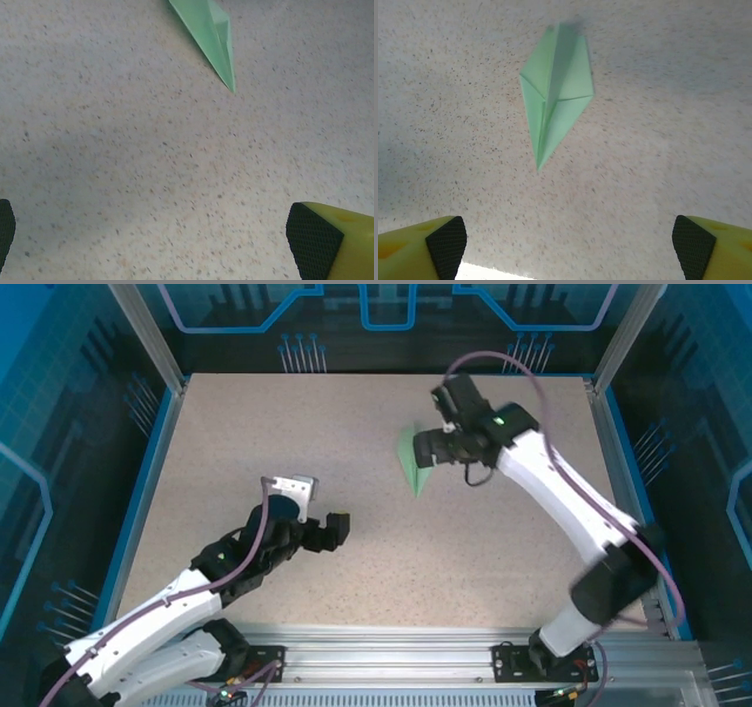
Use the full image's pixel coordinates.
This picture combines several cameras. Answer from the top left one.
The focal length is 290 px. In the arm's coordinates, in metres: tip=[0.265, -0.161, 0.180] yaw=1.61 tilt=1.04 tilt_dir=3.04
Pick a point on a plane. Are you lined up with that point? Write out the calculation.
Plane: pixel (202, 13)
Where the gripper would land if lowered straight down: (105, 255)
Error right in the picture ≈ 0.097 m
Error up in the picture ≈ 0.277 m
Picture right, in the arm's axes = (cos(yaw), sin(yaw)) = (cos(1.61), sin(1.61)) = (-0.039, 0.999)
Picture up, in the arm's axes = (-sin(yaw), cos(yaw)) = (-0.999, -0.039)
Move = error right × picture right + error up × picture up = 0.097 × (-0.039, 0.999) + 0.277 × (-0.999, -0.039) = (-0.281, 0.086) m
New position = tip + move = (0.265, -0.161) + (-0.281, 0.086) = (-0.016, -0.075) m
Length of the move = √((-0.281)² + 0.086²) = 0.294 m
Lined up (within 0.02 m)? 0.294 ≥ 0.02, so no
